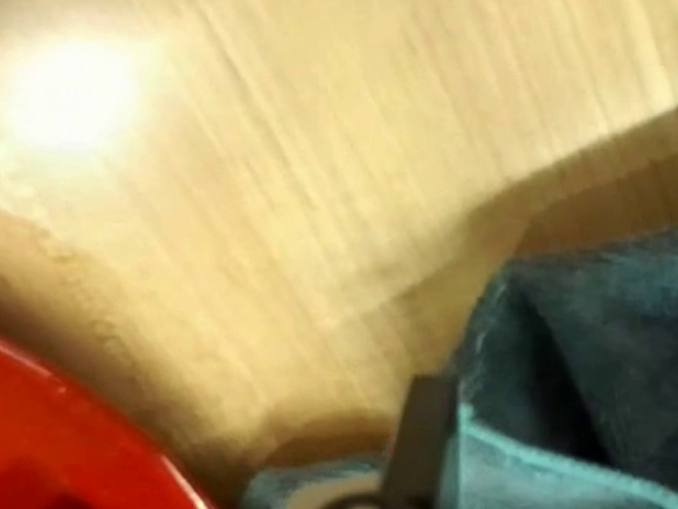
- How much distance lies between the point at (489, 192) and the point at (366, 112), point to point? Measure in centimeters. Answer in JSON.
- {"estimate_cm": 3.2}
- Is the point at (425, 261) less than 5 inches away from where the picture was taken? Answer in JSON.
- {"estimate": false}
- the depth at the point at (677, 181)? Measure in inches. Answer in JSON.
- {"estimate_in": 8.6}
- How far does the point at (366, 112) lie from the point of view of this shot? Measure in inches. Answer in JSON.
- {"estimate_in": 8.9}
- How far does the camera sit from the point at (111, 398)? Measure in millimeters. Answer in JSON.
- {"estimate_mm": 274}
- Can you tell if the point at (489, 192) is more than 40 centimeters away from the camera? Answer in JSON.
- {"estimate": false}
